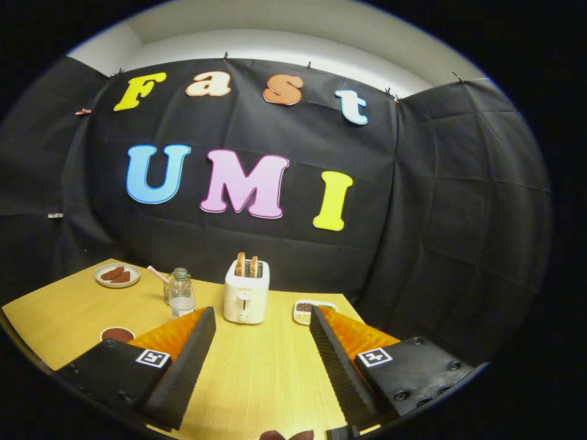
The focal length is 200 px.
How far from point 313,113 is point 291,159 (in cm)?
29.5

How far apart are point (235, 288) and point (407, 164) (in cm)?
103.2

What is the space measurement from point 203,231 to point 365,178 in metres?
0.779

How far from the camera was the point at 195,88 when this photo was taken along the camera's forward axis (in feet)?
2.276

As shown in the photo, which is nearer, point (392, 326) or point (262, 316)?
point (262, 316)

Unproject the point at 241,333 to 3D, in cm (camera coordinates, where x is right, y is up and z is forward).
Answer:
(-12.3, -33.1, 42.0)

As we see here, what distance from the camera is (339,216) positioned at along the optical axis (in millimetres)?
880

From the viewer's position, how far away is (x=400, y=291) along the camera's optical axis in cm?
87.3

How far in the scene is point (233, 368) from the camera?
29.3 cm

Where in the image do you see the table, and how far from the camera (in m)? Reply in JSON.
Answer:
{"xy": [247, 373], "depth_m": 0.284}

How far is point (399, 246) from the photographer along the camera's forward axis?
3.042ft

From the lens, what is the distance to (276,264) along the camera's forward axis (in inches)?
33.29

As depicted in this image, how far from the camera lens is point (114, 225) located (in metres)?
0.698

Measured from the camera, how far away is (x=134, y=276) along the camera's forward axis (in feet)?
1.944

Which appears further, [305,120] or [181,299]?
[305,120]

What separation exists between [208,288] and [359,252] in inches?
27.76

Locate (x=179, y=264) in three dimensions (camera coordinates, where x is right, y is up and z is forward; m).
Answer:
(-0.507, -0.231, 0.774)

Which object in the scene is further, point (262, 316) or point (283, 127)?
point (283, 127)
